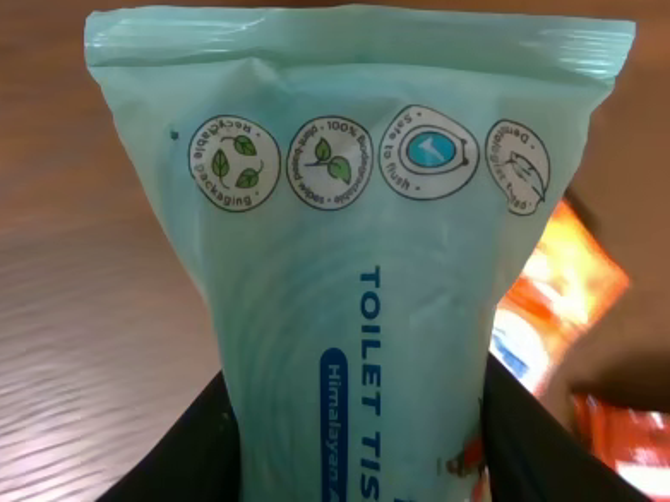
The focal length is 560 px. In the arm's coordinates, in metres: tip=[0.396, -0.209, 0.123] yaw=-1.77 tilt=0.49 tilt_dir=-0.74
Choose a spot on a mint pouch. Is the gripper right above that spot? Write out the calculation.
Mint pouch: at (352, 136)
Spot straight below the gripper: (348, 395)
Offset right in the image ≈ -0.003 m
Offset up in the image ≈ 0.042 m
Image right, in the arm's axes = (cos(yaw), sin(yaw)) = (cos(-1.77), sin(-1.77)) = (-0.198, -0.980)
Image up, in the arm's axes = (-sin(yaw), cos(yaw)) = (0.980, -0.198)
Move = offset right × image right + offset up × image up = -0.003 × (-0.198, -0.980) + 0.042 × (0.980, -0.198) = (0.042, -0.005) m
New position = tip + move = (0.396, -0.209) + (0.042, -0.005) = (0.438, -0.214) m
Length of the move = √(0.042² + (-0.005)²) = 0.042 m
Lined up (within 0.02 m)? 0.042 ≥ 0.02, so no
